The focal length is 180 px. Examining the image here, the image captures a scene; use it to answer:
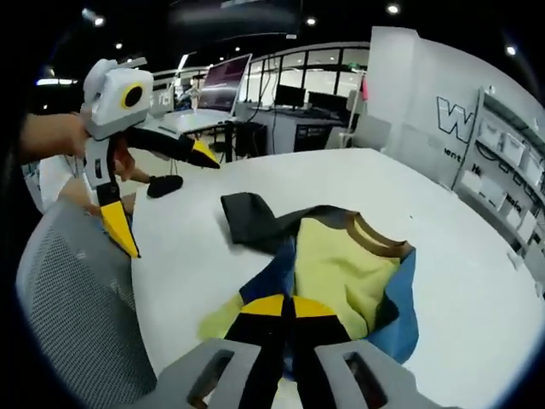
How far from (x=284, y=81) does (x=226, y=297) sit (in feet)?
17.522

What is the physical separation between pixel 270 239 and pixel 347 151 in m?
0.732

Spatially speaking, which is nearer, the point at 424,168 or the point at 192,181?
the point at 192,181

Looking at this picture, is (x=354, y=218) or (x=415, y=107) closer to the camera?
(x=354, y=218)

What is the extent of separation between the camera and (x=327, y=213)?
340 millimetres

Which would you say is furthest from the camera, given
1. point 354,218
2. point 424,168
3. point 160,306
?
point 424,168

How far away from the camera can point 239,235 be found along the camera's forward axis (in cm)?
26.2

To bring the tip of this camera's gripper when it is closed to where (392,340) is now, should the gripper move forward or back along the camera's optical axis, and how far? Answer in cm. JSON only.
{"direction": "back", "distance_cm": 2.1}

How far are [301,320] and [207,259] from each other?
0.693 ft

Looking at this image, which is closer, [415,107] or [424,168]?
[424,168]

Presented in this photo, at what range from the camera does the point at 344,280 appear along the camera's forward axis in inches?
8.09

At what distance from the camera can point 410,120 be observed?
1685 millimetres

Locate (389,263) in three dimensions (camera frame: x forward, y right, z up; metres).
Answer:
(0.258, 0.181, -0.085)

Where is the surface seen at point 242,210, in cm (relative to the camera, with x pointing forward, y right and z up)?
(29.7, -6.7, 0.4)

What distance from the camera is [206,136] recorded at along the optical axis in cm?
371.3

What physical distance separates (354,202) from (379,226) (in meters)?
0.094

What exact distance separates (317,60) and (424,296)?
467.0cm

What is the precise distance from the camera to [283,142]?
2.210 m

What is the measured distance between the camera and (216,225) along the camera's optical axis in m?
0.310

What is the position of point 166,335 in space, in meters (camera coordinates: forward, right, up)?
(0.143, -0.137, -0.144)

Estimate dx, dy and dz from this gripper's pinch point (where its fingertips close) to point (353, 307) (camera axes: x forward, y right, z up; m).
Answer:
(0.048, 0.071, -0.053)

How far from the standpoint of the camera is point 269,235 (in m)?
0.279

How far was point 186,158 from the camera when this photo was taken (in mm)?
199

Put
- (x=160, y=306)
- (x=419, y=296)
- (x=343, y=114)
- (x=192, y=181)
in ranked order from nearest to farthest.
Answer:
(x=160, y=306) < (x=419, y=296) < (x=192, y=181) < (x=343, y=114)

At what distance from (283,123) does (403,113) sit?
1632 mm

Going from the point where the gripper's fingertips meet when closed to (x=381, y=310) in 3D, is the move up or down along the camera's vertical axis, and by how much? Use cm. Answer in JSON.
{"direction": "down", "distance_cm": 5.0}

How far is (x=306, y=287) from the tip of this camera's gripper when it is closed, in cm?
6.5
